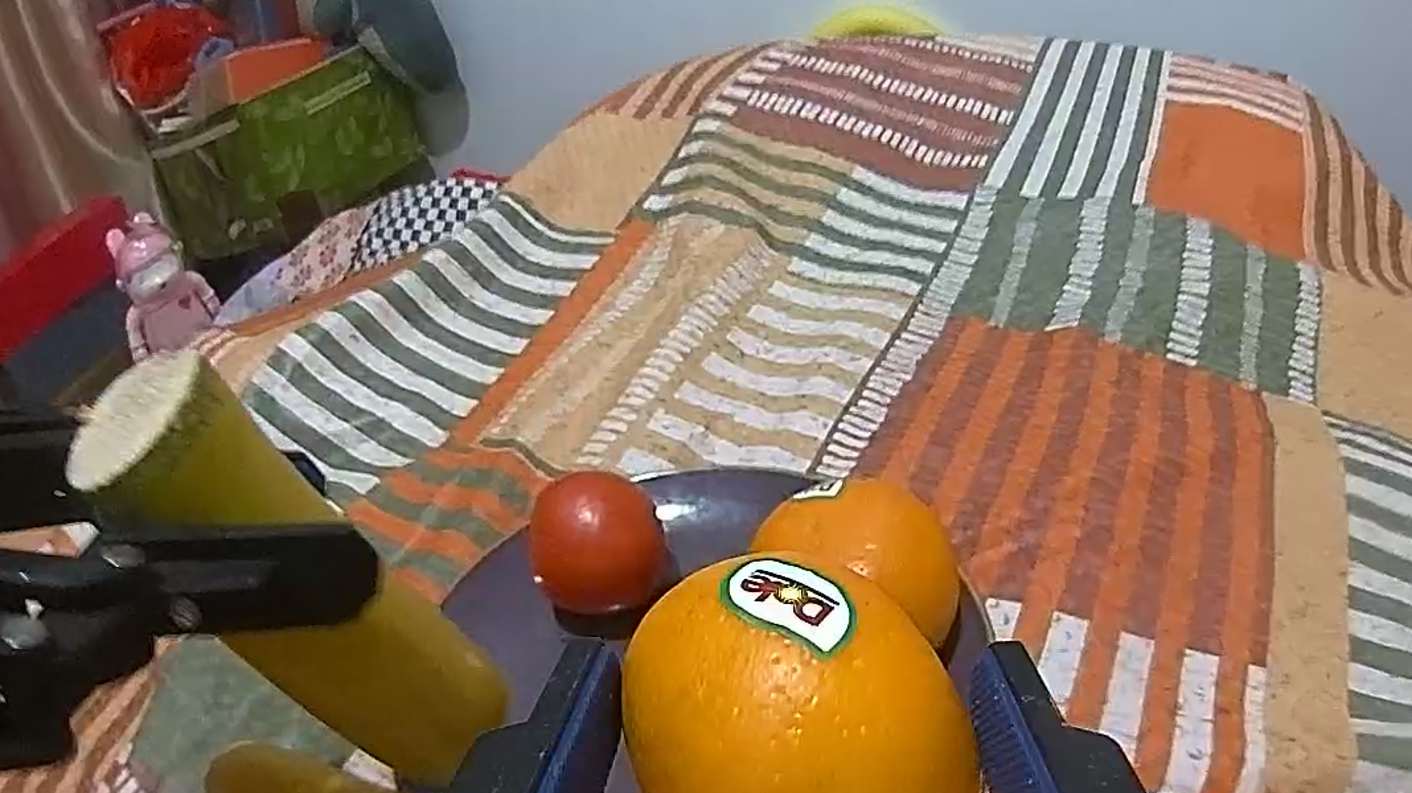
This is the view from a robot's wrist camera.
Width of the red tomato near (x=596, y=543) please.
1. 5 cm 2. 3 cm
1
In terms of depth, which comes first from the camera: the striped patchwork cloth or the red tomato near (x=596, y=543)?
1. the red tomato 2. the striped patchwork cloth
1
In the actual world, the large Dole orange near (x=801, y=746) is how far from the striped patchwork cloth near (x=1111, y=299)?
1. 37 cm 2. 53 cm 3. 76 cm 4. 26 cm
1
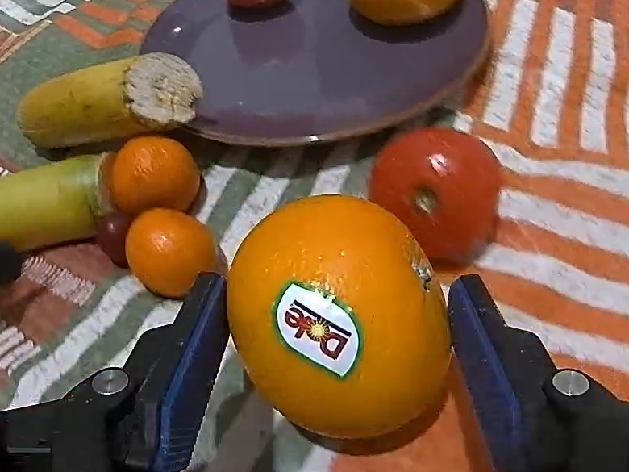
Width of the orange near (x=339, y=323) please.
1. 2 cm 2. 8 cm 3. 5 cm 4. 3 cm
3
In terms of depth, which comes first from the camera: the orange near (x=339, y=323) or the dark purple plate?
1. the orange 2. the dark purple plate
1
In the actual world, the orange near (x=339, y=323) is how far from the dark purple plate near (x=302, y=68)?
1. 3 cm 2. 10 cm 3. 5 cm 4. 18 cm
4
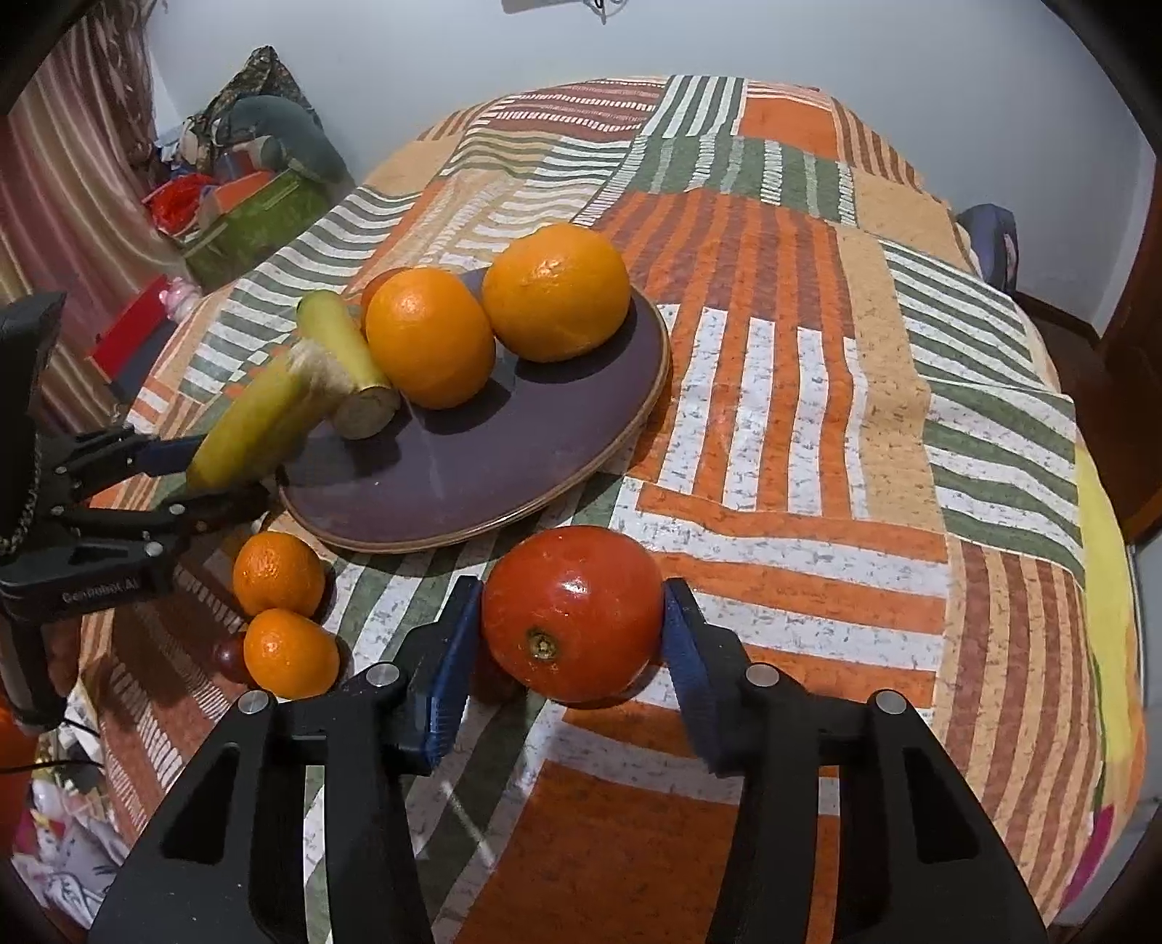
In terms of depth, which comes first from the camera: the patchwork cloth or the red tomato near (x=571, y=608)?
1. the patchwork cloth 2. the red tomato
2
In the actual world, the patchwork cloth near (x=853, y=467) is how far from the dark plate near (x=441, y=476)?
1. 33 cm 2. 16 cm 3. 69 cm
2
